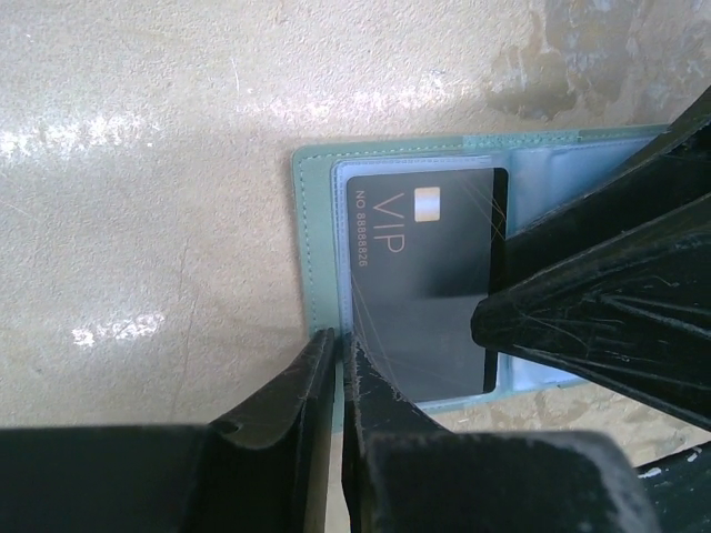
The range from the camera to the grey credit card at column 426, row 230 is 15 cm.
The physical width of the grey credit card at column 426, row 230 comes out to 5 cm.
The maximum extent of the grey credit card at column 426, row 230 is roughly 8 cm.
